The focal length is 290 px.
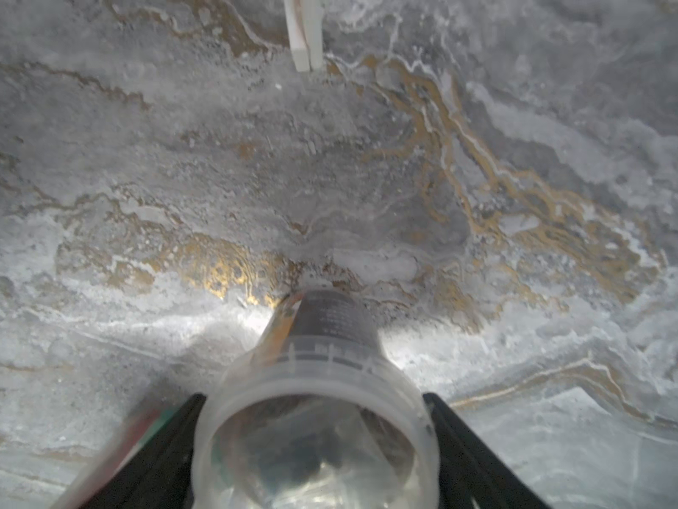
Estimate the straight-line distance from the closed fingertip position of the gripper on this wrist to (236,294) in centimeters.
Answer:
6.7

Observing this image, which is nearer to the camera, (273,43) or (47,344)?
(273,43)

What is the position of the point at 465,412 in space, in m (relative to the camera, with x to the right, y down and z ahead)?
(0.064, 0.075, 0.152)

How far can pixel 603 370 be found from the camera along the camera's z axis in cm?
14.9

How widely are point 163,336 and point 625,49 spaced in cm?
23.4

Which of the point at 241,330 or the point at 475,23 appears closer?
the point at 475,23

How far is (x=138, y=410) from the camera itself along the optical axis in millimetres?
150

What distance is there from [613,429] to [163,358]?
9.11 inches

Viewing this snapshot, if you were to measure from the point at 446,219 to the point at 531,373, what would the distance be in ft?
0.28

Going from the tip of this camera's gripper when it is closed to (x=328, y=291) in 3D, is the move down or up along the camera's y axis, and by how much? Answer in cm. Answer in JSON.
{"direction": "up", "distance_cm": 3.3}

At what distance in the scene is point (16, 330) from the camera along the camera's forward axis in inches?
5.47

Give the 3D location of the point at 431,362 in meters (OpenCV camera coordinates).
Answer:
(0.045, 0.050, 0.146)

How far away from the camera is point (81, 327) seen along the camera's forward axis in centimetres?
13.9

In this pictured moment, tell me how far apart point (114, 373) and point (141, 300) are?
1.76 inches

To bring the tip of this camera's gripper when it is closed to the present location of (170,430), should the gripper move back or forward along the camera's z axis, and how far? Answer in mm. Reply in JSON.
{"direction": "back", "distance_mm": 23}

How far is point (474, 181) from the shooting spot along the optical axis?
0.13 m

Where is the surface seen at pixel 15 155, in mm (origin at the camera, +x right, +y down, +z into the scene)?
(-151, -43, 120)

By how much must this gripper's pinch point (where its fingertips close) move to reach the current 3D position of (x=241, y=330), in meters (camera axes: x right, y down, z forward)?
(-0.042, -0.013, 0.045)

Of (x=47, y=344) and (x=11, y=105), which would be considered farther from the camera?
(x=47, y=344)

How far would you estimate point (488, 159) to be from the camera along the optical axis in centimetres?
12.7

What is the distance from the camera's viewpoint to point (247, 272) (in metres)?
0.14

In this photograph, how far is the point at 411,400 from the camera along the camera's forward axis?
85mm

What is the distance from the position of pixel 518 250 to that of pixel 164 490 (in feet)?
0.49

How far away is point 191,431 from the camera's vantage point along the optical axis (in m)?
0.08

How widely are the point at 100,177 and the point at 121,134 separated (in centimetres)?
2.2
